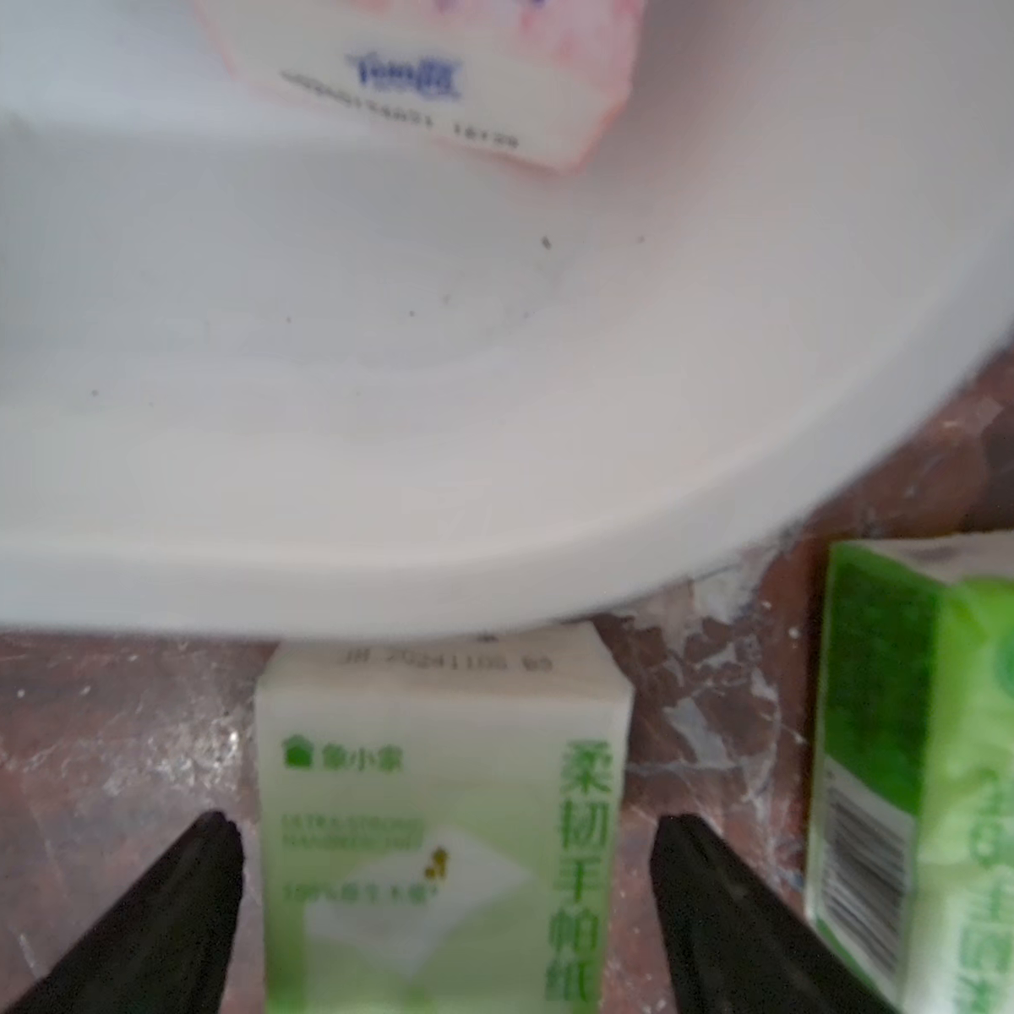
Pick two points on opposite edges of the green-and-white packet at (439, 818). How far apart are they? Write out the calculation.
Actual span: about 5.1 cm
Opposite edges: (260, 818), (618, 818)
Span in the image = 618 - 260 = 358 px
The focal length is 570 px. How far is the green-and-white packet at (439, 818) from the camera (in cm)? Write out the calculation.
Distance from the camera = focal length * actual span / span in the image = 570 * 5.1 / 358 = 8.1 cm
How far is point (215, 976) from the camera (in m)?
0.085
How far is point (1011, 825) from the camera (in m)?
0.083
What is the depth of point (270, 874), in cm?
8.1
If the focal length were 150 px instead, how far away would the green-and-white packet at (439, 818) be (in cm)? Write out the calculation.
Distance from the camera = focal length * actual span / span in the image = 150 * 5.1 / 358 = 2.1 cm
